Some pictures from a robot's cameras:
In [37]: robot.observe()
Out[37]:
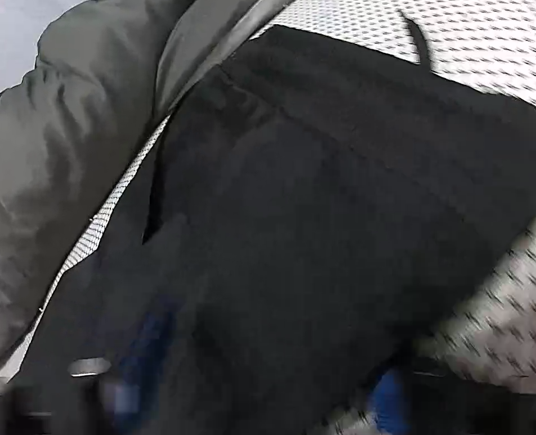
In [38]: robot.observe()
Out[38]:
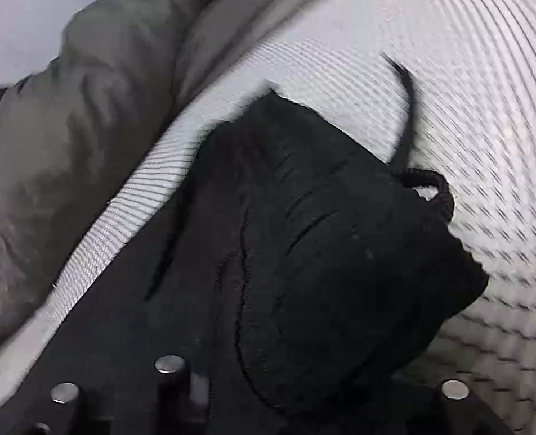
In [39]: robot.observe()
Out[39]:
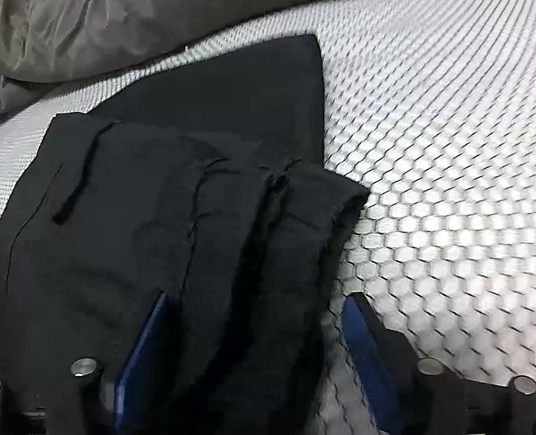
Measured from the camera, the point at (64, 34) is 400 mm away.
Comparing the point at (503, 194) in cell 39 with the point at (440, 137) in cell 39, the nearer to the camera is the point at (503, 194) in cell 39.
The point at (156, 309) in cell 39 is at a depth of 100 mm.
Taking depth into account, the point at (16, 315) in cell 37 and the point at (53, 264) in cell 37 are 162 mm apart.
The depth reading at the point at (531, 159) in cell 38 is 125 mm.
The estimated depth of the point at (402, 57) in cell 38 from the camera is 219 mm.
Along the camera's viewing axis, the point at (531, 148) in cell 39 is 137 mm out.
